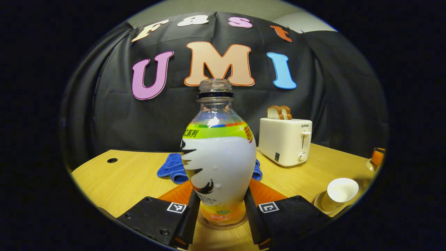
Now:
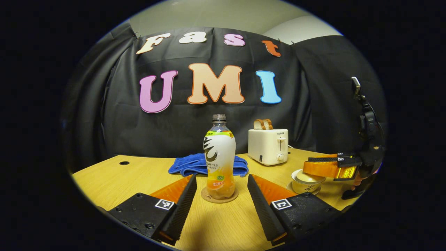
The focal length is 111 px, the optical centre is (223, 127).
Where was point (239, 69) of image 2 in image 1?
[248, 48]
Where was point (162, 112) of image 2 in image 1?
[156, 97]
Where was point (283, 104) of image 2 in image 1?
[299, 91]
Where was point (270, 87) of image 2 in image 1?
[284, 71]
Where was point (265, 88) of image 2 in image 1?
[278, 71]
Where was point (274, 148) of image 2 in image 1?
[295, 145]
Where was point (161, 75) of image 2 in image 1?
[156, 57]
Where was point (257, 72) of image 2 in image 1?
[268, 54]
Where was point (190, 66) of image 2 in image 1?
[188, 45]
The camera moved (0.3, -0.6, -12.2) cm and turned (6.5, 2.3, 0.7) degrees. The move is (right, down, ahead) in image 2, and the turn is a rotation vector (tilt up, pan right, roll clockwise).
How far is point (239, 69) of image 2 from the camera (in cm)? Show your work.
Match in image 1: (248, 48)
Lens distortion: too large to triangulate
Depth ≈ 67.4 cm
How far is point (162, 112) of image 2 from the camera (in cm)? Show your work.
Match in image 1: (156, 97)
Lens distortion: too large to triangulate
Depth ≈ 60.3 cm
